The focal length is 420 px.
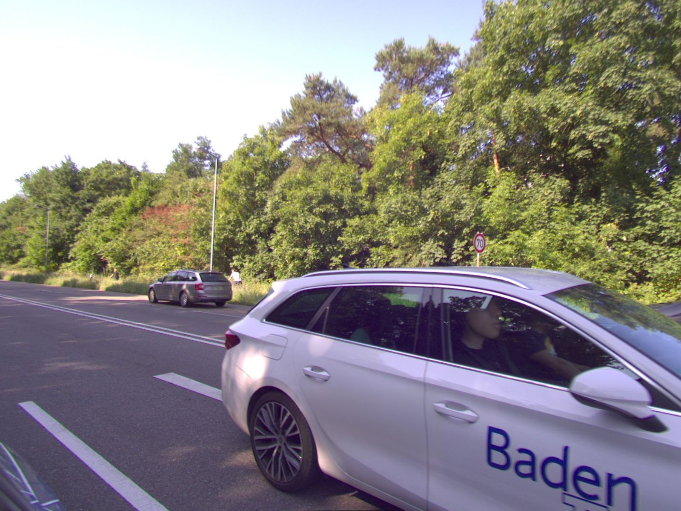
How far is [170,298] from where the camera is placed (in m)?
17.2

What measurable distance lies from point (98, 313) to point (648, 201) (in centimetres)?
2024

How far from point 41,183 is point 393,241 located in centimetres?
6374

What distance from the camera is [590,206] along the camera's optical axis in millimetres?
17083

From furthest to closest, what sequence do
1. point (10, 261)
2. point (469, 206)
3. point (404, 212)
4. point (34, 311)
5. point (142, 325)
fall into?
point (10, 261)
point (404, 212)
point (469, 206)
point (34, 311)
point (142, 325)

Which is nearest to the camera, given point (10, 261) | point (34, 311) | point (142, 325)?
point (142, 325)

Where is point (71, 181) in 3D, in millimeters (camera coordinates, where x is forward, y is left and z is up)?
(55062, 34207, 9169)

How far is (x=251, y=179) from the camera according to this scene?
31039 mm

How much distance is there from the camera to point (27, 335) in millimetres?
9153

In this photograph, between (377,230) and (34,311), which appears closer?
(34,311)

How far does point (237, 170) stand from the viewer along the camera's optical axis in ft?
94.6

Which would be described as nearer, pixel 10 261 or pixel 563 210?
pixel 563 210

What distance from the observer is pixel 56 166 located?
54626 mm

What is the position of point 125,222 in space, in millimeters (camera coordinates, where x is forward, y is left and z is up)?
(43448, 21656, 3212)

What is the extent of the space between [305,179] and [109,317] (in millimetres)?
14779

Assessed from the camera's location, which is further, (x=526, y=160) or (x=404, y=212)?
(x=526, y=160)

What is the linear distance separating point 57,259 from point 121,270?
78.4ft

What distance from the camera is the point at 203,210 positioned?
3206 cm

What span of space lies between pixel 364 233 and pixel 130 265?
2619 cm

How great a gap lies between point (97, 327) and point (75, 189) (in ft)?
179

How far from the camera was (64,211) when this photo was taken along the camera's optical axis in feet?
174

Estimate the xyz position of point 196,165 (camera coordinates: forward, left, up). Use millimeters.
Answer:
(56645, 18967, 11612)

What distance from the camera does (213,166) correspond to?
5761 centimetres
